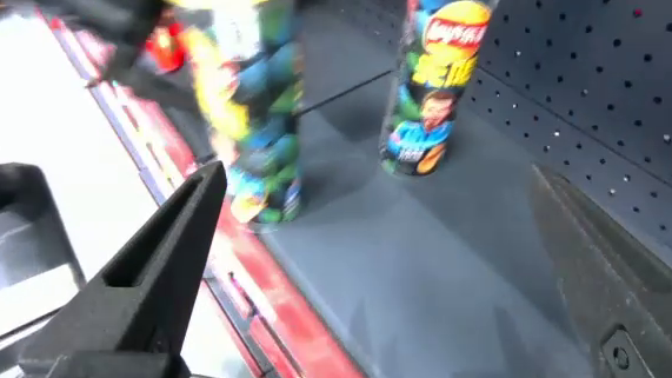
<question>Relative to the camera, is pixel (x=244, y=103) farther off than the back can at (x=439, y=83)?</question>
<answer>No</answer>
